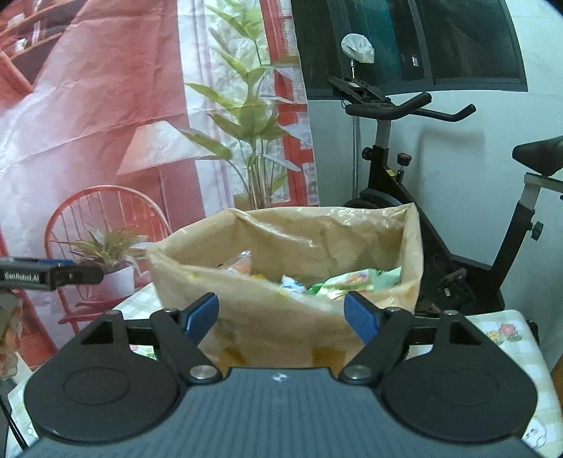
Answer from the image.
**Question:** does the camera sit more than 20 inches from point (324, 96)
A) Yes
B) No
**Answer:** A

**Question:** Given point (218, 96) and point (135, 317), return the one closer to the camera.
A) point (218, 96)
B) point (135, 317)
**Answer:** B

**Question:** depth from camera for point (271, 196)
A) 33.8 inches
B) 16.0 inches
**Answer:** A

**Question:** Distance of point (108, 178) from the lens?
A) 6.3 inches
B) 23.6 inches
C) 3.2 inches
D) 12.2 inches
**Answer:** B

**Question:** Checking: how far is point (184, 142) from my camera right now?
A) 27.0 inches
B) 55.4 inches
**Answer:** A

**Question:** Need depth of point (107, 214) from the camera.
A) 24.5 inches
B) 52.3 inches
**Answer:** A

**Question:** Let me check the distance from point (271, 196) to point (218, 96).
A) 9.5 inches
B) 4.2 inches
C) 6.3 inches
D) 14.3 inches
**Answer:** D

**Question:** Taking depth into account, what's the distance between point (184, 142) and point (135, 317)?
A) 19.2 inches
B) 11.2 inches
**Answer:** A

